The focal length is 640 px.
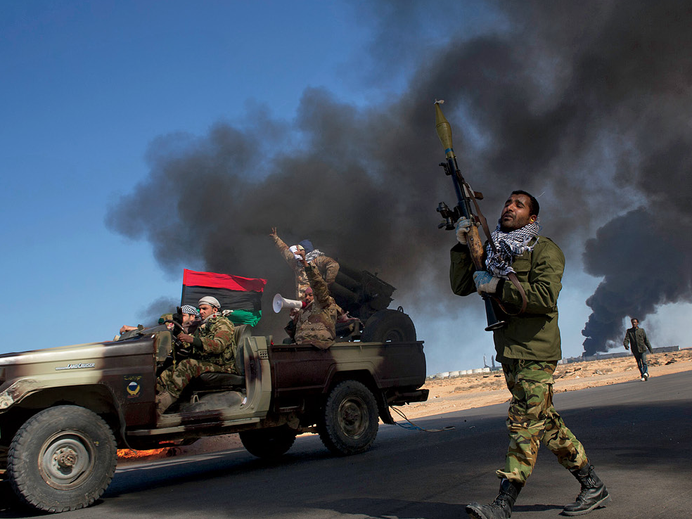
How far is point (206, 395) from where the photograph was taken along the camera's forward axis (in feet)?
20.6

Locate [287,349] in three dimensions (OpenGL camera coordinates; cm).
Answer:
(-60, -94, -677)

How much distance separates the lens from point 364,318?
45.8 feet

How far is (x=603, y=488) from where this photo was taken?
339 cm

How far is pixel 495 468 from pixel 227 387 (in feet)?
9.16

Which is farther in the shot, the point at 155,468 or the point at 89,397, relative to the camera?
the point at 155,468

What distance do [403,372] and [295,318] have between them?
1536mm

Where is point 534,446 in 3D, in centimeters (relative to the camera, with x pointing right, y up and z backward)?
(94, -94, -315)

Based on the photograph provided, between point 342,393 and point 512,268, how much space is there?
410 cm

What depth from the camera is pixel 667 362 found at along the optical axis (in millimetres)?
36558

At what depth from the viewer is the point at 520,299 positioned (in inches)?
128

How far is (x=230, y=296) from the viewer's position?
399 inches

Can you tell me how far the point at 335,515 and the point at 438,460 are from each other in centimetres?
208

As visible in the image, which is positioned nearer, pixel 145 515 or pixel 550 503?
pixel 550 503

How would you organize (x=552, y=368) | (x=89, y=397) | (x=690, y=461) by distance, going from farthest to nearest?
1. (x=89, y=397)
2. (x=690, y=461)
3. (x=552, y=368)

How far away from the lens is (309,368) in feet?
22.6

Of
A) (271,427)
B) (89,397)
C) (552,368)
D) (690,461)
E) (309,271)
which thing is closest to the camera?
(552,368)

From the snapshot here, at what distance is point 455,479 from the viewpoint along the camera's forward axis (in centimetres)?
459

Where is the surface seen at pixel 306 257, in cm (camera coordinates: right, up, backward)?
(-50, 3, -846)

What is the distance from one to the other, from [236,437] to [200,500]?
757 centimetres

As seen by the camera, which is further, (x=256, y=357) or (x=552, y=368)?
(x=256, y=357)

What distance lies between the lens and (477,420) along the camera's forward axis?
9722 millimetres

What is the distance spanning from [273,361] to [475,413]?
6.29m
